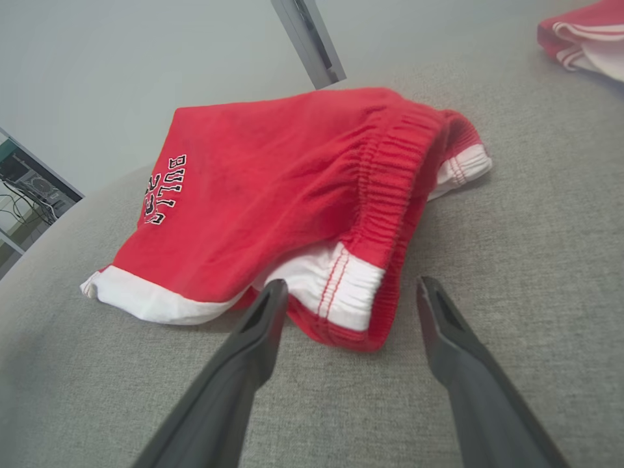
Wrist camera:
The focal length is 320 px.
3D distance between the spot at pixel (281,422) and the spot at pixel (582,416): 0.107m
distance from camera to the spot at pixel (259,341): 0.081m
the spot at pixel (379,277) z-depth: 0.098m
the spot at pixel (536,220) depth from viewpoint: 0.127m
the spot at pixel (281,422) camera distance: 0.129m
the spot at pixel (582,416) depth value: 0.079m
